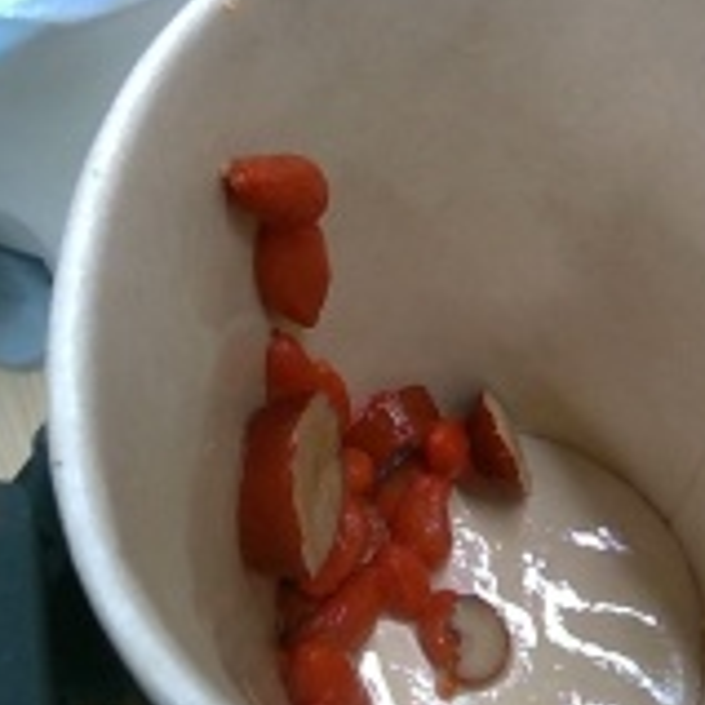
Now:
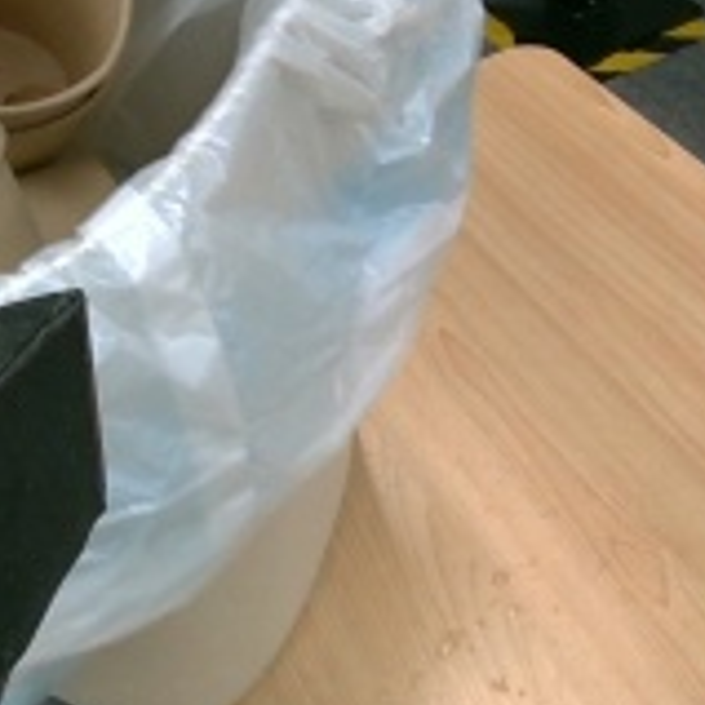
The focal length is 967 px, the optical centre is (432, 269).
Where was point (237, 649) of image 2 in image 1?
hidden
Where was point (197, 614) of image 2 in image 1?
hidden
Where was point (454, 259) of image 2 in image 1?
hidden
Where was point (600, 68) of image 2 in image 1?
out of view
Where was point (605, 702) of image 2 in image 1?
hidden
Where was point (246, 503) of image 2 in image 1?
out of view
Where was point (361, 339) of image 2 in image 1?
out of view
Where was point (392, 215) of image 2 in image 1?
out of view
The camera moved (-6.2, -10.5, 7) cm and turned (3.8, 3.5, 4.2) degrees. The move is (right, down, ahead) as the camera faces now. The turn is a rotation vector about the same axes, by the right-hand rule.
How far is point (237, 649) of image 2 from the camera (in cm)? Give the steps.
Same point in image 1: hidden, so can't triangulate
Estimated depth ≈ 32.1 cm
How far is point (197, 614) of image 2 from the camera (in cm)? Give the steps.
Same point in image 1: hidden, so can't triangulate
Estimated depth ≈ 29.5 cm
